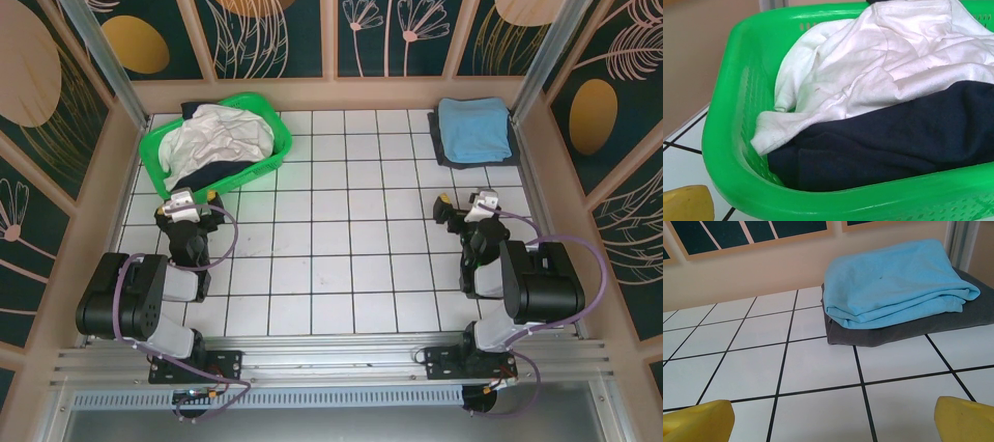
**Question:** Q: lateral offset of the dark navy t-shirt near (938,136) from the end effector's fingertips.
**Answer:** Approximately 47 mm right.

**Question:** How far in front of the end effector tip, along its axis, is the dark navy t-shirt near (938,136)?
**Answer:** 73 mm in the pointing direction.

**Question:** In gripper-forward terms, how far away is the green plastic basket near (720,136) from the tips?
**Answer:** 57 mm from the fingertips.

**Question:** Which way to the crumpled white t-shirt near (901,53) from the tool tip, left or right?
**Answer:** Right, as far as I can tell.

